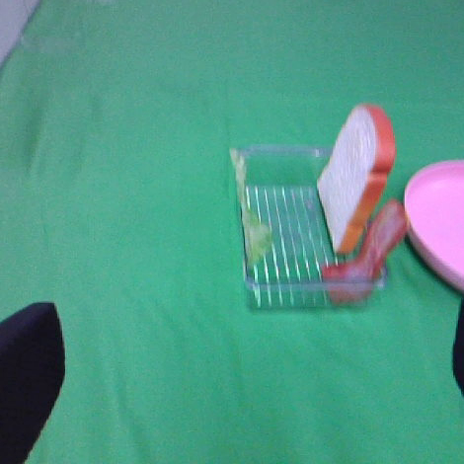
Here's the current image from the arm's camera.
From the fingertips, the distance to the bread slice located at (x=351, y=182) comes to 0.39 metres.
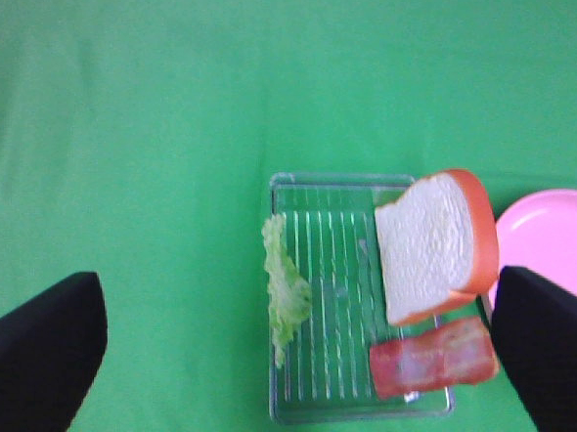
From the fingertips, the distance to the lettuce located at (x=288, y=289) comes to 0.31 metres.
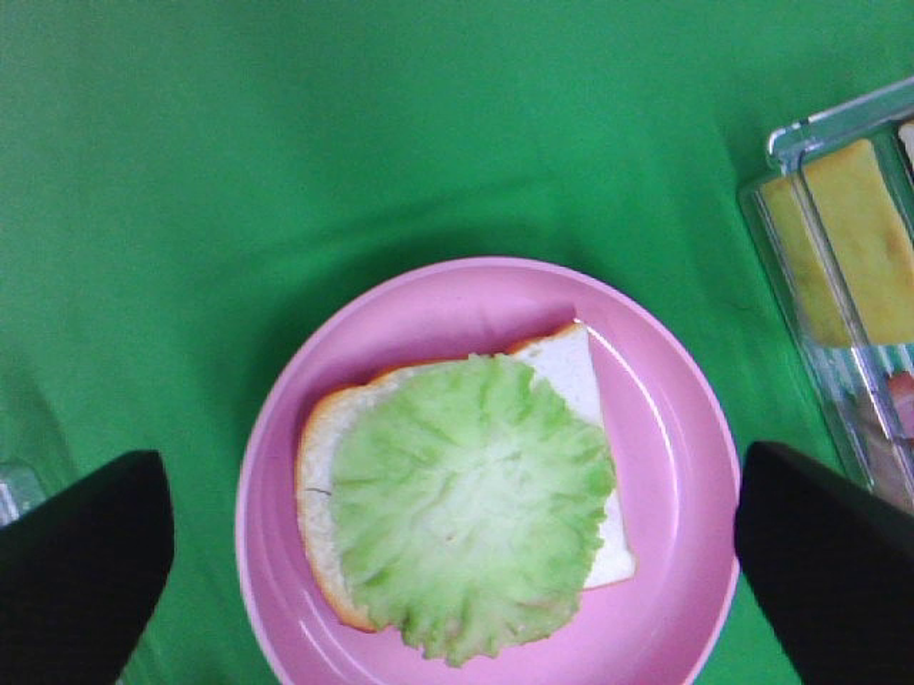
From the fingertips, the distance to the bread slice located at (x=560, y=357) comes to 0.19 metres.
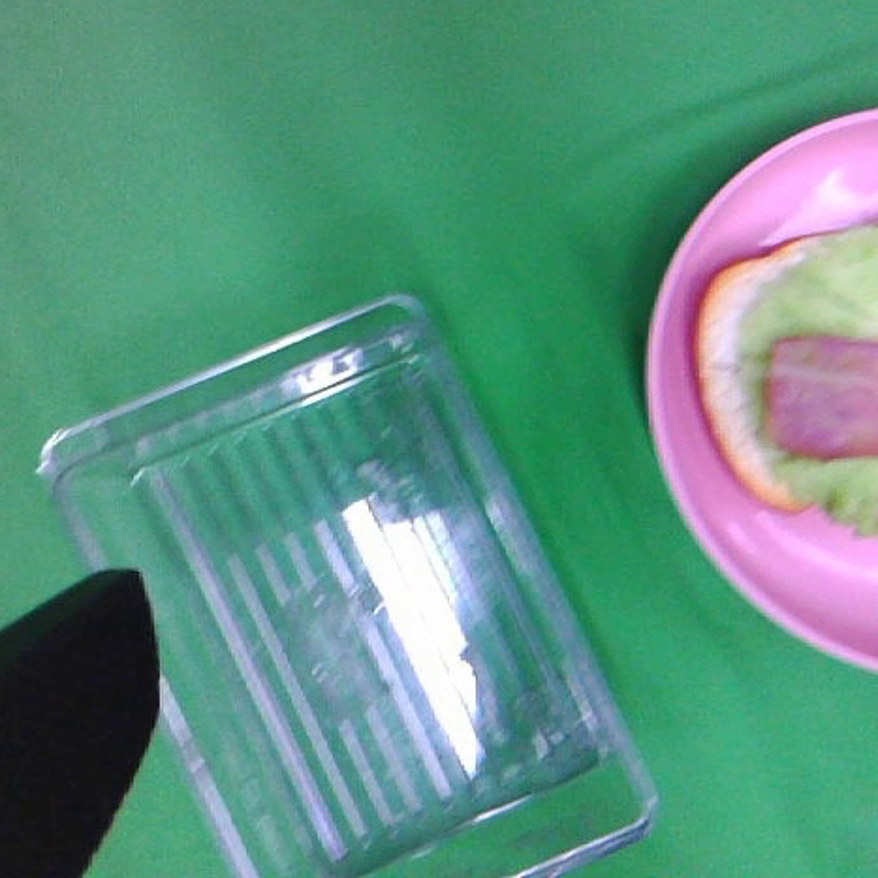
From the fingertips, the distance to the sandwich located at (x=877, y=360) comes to 0.24 metres.
